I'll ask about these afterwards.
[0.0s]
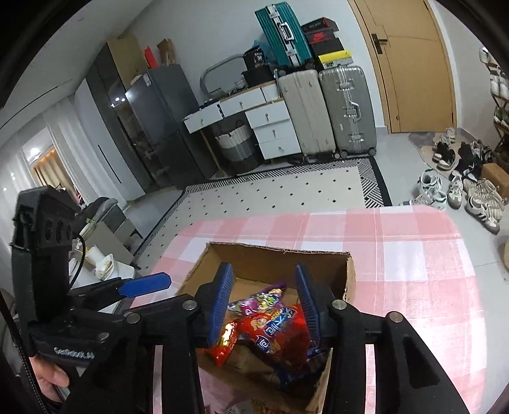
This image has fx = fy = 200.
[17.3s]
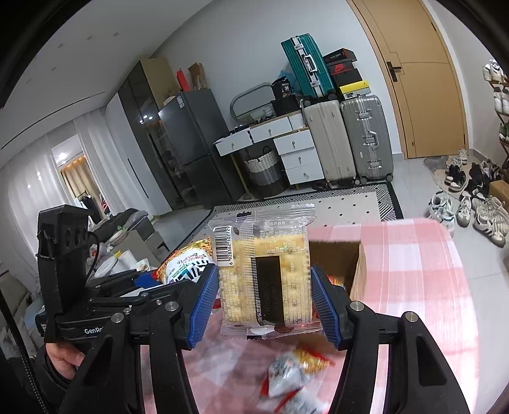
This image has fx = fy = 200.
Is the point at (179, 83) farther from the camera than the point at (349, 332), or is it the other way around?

the point at (179, 83)

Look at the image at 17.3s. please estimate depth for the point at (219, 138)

8.7 feet

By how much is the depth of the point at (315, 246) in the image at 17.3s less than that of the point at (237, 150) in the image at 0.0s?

5.6 feet

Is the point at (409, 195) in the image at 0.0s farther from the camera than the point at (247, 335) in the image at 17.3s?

yes

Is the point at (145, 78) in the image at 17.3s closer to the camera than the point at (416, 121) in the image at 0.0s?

no

